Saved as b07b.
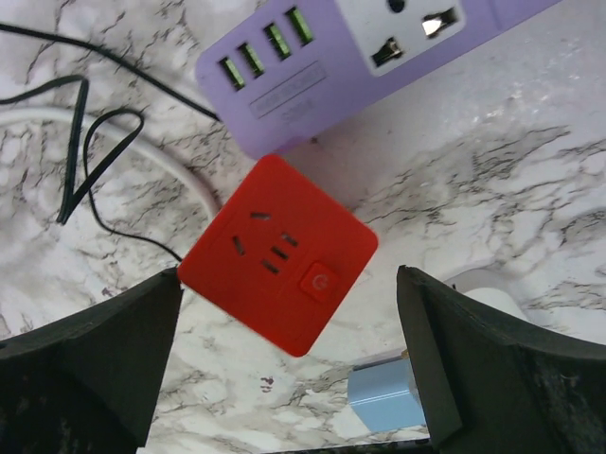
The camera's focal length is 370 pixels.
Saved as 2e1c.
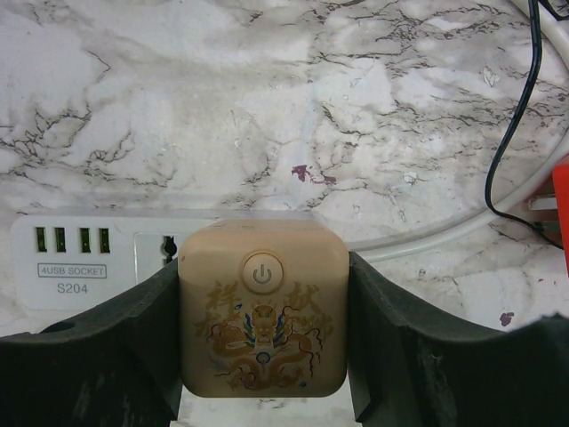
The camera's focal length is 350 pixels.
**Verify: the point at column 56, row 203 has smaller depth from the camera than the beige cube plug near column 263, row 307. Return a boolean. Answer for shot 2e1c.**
false

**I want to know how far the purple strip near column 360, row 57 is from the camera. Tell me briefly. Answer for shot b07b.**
Approximately 0.131 metres.

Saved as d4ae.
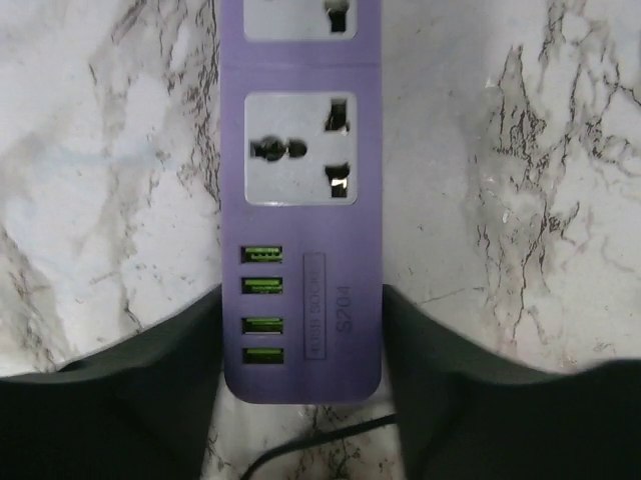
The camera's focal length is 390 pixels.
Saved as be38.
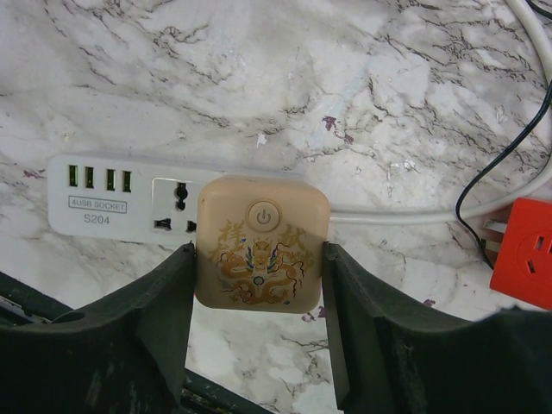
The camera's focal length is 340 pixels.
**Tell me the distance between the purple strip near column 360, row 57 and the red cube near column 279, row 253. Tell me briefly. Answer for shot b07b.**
approx 0.077 metres

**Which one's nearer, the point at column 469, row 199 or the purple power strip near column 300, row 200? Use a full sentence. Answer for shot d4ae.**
The purple power strip near column 300, row 200 is nearer the lens.

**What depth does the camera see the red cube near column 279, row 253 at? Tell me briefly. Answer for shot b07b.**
0.139 metres.

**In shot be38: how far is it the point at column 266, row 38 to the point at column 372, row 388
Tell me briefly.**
About 0.203 metres apart.

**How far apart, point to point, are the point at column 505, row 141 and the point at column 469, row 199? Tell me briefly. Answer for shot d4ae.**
roughly 0.025 metres

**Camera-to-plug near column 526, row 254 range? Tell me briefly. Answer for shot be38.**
0.193 metres.

